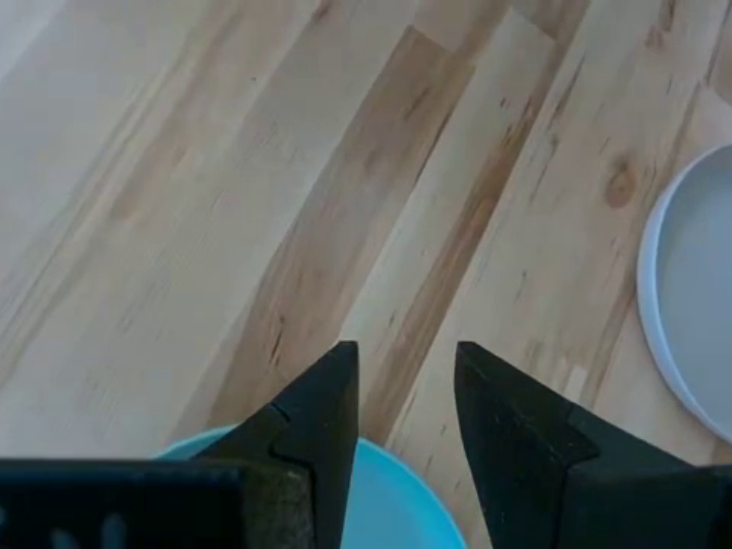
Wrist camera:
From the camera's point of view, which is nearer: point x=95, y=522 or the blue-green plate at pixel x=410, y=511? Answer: Point x=95, y=522 sits closer.
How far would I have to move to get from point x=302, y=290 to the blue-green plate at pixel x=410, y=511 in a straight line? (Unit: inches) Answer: Estimated: 4.4 inches.
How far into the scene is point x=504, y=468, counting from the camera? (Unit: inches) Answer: Its depth is about 3.1 inches.
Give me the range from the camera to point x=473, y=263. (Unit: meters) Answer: Approximately 0.256 meters.
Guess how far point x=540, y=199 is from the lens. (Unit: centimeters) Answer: I'd say 27.3 centimeters.
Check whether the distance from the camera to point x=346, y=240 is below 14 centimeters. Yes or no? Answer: no
